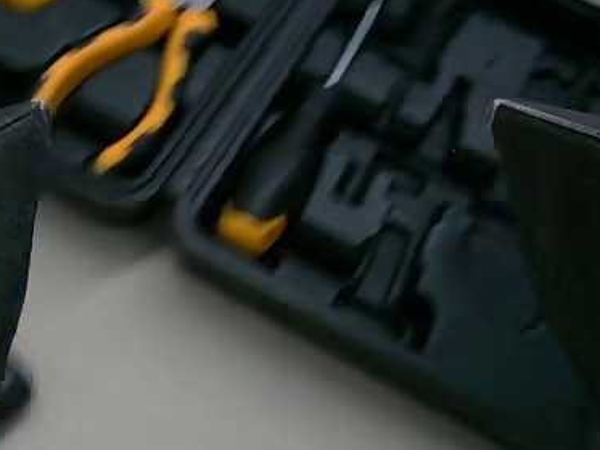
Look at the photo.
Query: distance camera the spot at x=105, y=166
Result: 23.0 cm
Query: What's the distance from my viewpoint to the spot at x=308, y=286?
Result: 22.5 cm
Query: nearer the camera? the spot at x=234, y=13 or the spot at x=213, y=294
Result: the spot at x=213, y=294
